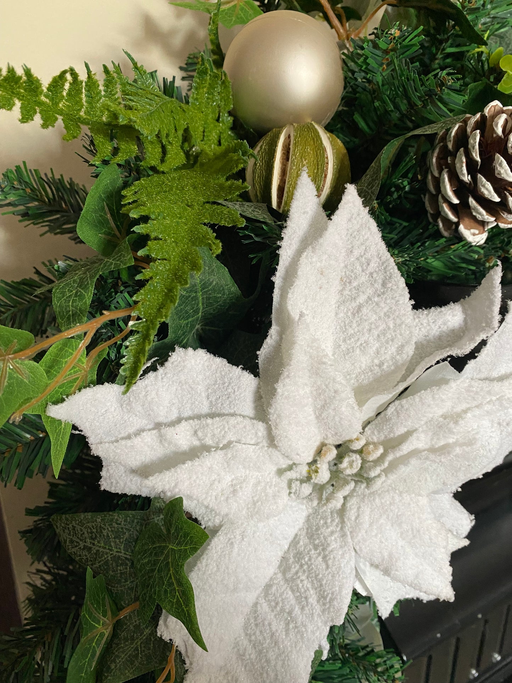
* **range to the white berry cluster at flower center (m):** 0.296
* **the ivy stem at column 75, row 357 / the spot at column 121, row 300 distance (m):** 0.051
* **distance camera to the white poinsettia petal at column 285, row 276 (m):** 0.280
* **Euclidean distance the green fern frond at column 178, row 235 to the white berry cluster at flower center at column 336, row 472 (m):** 0.138
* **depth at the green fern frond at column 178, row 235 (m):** 0.255
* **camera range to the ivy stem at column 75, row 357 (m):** 0.276
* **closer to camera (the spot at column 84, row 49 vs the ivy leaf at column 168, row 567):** ivy leaf at column 168, row 567
